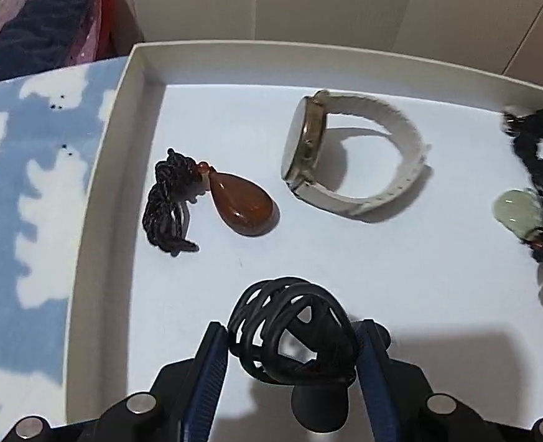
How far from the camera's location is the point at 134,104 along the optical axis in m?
0.198

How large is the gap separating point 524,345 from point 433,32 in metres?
1.031

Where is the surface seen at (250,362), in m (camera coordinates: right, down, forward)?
(-0.007, 0.045, 0.116)

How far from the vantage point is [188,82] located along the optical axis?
0.222 meters

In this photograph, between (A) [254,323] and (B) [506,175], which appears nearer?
(A) [254,323]

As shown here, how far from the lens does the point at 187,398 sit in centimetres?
7.9

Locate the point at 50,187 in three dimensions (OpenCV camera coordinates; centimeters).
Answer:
(-12.3, -2.0, 18.8)

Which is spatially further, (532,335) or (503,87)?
(503,87)

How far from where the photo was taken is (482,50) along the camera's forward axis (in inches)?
37.90

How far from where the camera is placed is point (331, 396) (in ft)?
0.386

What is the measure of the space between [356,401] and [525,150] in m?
0.190

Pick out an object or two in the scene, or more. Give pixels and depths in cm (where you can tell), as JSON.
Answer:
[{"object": "white tray", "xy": [116, 164], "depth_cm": 17.9}, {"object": "black coiled bracelet", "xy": [290, 332]}]

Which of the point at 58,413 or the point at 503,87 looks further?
the point at 503,87

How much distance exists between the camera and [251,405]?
0.151 m

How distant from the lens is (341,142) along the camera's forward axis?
212 mm

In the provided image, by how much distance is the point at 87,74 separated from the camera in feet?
0.734

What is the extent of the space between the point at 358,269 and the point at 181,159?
10.0cm

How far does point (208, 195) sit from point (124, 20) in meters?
0.922
